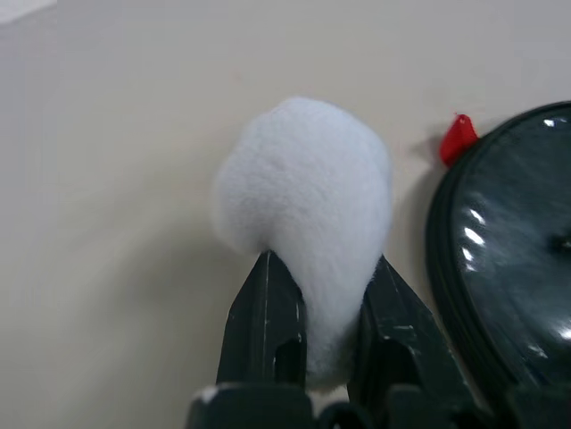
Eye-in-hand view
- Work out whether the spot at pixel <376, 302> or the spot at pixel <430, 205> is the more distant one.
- The spot at pixel <430, 205>
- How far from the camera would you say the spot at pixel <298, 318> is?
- 6.2 cm
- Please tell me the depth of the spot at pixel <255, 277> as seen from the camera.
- 7.0 cm
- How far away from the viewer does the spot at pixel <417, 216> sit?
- 16.9 cm
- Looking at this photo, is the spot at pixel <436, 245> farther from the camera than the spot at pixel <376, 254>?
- Yep
